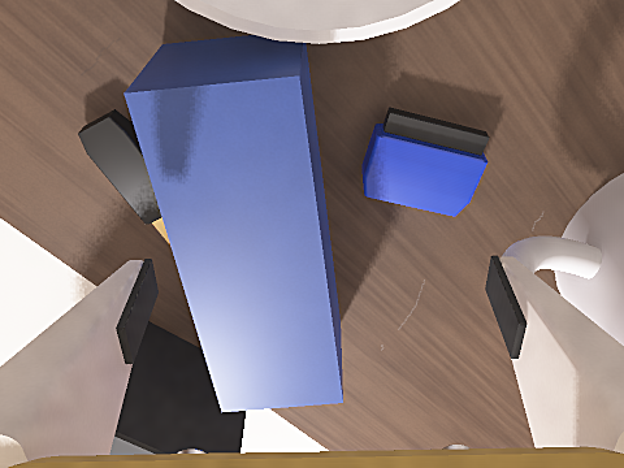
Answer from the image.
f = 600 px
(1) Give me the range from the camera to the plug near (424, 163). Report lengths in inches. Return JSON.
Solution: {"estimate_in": 6.8}
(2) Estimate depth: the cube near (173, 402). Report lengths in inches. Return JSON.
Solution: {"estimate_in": 8.0}
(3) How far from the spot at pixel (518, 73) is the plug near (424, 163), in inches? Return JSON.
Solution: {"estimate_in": 1.4}
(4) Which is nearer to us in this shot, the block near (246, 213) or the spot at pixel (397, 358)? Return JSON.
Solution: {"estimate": "block near (246, 213)"}
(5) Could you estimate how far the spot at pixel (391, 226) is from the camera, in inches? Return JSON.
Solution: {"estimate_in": 7.8}
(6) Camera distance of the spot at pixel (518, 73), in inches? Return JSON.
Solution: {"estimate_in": 6.6}
